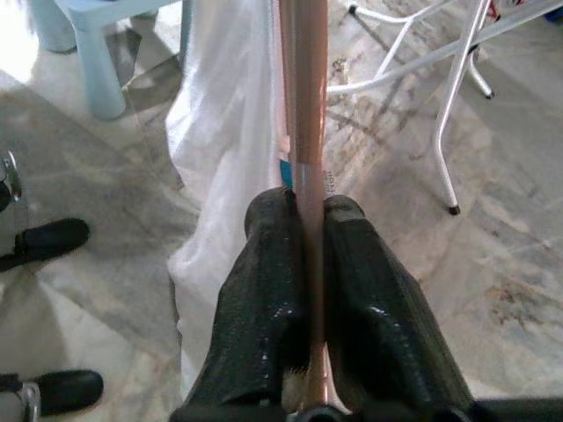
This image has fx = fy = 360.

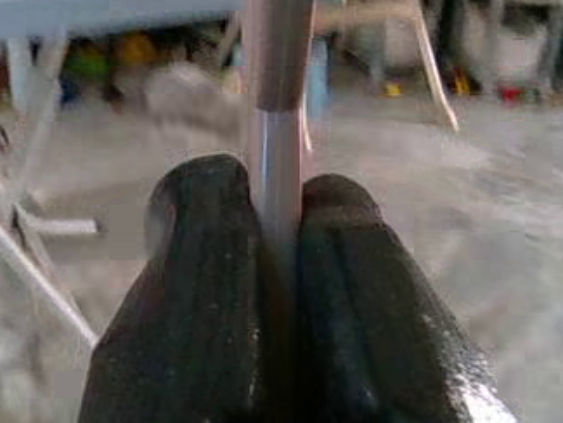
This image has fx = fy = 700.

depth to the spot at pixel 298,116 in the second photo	8.3 cm.
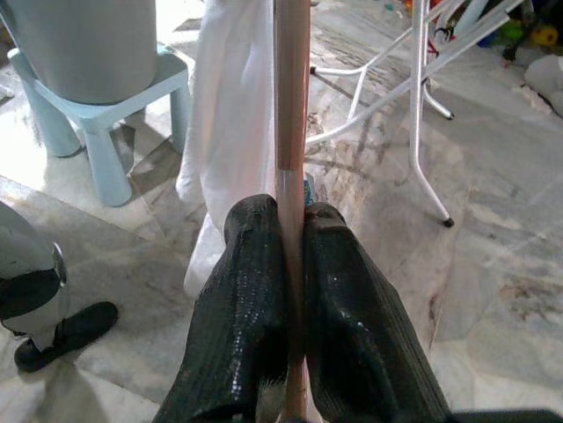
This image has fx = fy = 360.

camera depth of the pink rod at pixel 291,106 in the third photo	7.3 cm.
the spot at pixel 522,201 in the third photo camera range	122.7 cm.
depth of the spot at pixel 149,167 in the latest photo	103.7 cm.
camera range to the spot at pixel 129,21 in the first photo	98.5 cm.
